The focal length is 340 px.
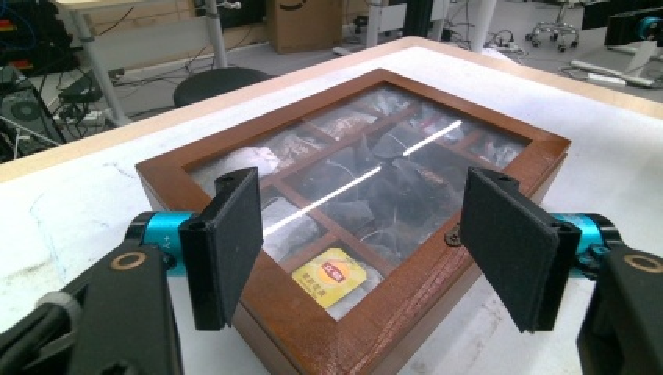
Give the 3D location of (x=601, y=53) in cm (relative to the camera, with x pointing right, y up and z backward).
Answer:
(209.8, 104.0, -262.1)

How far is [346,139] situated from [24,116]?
5.082 ft

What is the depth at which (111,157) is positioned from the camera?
33.6 centimetres

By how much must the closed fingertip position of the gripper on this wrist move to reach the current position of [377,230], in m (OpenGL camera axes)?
(0.018, -0.018, -0.088)

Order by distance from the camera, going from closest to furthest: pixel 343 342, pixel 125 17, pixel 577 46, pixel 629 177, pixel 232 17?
pixel 343 342 < pixel 629 177 < pixel 125 17 < pixel 232 17 < pixel 577 46

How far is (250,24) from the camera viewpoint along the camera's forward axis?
2519 millimetres

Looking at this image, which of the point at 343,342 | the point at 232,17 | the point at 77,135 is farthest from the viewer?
the point at 232,17

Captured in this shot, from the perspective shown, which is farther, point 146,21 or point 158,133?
point 146,21

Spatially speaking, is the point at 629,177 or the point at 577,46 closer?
the point at 629,177

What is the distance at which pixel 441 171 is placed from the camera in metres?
0.25

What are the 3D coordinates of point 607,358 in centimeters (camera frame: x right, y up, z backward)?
(5.3, -3.3, -6.4)

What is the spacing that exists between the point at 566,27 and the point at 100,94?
11.185 feet

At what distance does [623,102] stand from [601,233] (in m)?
0.55

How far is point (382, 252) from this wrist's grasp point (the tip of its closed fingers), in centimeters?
8.2

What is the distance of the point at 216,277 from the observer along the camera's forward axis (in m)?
0.08

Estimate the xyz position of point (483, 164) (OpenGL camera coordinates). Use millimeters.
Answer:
(114, 17, -253)

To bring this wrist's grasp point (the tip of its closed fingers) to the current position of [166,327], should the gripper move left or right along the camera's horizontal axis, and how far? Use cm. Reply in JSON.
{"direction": "left", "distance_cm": 3.5}

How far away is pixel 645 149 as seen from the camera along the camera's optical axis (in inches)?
14.59

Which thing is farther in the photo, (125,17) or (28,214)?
(125,17)

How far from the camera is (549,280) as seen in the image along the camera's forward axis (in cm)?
7.2

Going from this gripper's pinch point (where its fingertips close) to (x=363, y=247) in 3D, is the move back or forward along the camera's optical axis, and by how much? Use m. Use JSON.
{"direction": "forward", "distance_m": 0.076}

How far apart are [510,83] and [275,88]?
347 millimetres

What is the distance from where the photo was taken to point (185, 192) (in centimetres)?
21.1

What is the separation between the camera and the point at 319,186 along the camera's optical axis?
228 millimetres

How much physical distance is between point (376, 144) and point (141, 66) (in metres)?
2.46

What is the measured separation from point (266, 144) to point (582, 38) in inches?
144.49

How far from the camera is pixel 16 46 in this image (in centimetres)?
205.5
